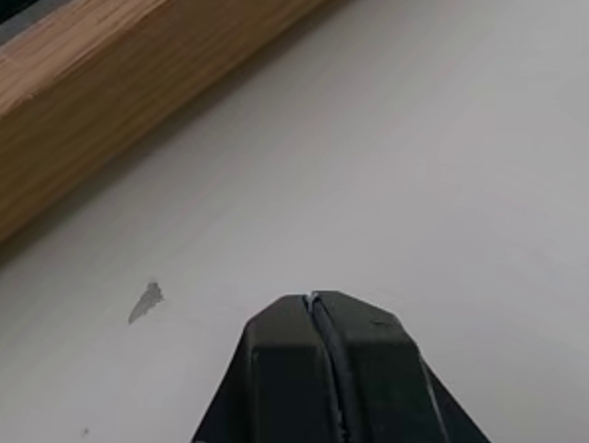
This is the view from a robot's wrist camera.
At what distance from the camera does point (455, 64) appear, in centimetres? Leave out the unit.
13.9
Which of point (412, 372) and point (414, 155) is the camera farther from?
point (414, 155)
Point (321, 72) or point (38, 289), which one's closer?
point (38, 289)
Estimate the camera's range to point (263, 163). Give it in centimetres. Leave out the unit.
12.6
